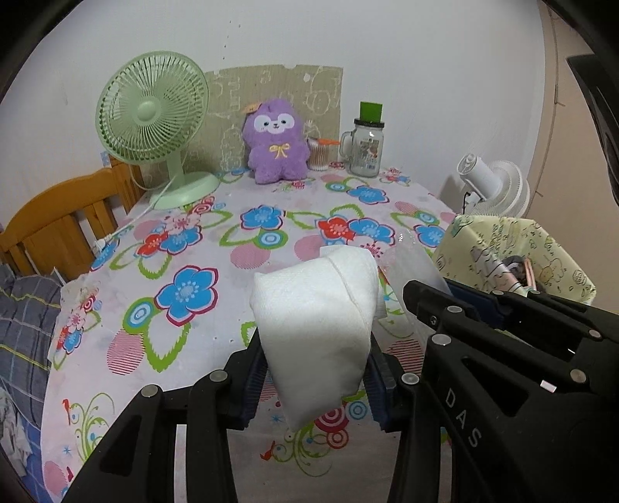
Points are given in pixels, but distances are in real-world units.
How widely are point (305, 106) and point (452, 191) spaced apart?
0.658 m

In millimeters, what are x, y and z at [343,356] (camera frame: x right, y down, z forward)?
(12, 33, 87)

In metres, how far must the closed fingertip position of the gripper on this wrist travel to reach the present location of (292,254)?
0.190

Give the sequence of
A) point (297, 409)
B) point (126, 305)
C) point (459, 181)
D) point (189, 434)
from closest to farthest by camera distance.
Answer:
point (189, 434), point (297, 409), point (126, 305), point (459, 181)

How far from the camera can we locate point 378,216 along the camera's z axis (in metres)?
0.396

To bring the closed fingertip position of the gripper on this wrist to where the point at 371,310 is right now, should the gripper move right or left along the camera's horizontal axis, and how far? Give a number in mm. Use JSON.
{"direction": "right", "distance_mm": 28}

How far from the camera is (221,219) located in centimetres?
38.0

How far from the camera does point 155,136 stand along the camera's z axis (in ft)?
0.964

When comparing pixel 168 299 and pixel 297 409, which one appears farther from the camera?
pixel 168 299

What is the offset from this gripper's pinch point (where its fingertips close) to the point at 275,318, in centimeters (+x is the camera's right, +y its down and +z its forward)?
(-1.5, -1.5, -3.6)

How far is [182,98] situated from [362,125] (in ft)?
1.249

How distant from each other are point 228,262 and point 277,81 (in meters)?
0.490

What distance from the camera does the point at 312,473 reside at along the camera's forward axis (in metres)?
0.127

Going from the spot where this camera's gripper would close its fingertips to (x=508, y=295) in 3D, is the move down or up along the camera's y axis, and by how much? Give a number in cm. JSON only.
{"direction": "up", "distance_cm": 2.2}

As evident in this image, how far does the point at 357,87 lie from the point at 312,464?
29.61 inches

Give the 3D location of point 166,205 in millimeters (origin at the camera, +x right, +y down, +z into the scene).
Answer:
(-304, -136, 419)

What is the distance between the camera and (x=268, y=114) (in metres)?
0.457

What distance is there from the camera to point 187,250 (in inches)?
12.51

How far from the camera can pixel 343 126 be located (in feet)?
1.891

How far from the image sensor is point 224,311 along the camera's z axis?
23.9cm

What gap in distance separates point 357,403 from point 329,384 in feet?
0.371

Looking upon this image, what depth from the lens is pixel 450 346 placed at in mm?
65

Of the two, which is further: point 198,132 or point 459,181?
point 459,181

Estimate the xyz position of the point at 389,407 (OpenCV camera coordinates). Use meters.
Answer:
(0.024, 0.043, 0.063)

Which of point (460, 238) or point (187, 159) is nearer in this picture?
point (460, 238)

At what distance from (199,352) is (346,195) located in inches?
15.10

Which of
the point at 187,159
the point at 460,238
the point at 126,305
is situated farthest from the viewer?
the point at 187,159
